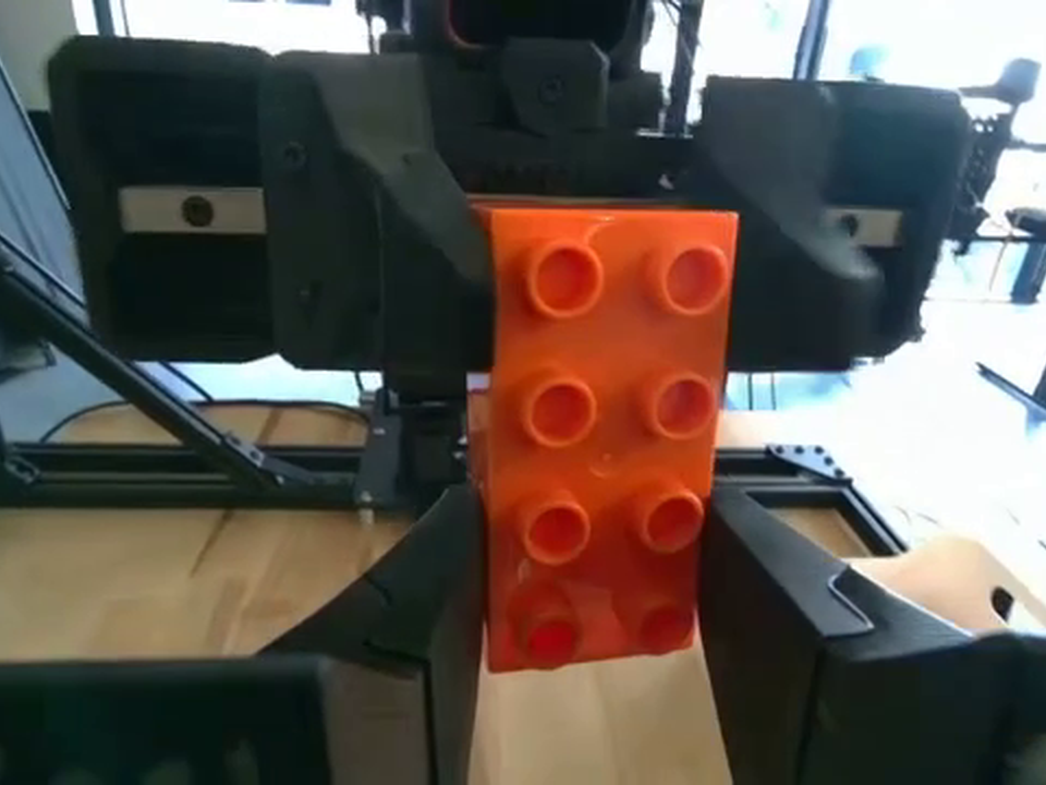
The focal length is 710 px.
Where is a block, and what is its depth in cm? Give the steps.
Position in the image: (600, 393)
Edge pixels: (586, 659), (607, 210)
Apparent span = √((607 - 586)² + (659 - 210)²) = 449 px
True span ≈ 6.1 cm
Depth = focal length × true span / apparent span = 710 × 6.1 / 449 = 9.6 cm
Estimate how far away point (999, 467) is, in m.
2.476
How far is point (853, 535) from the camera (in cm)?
60.7
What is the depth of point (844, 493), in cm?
63.6
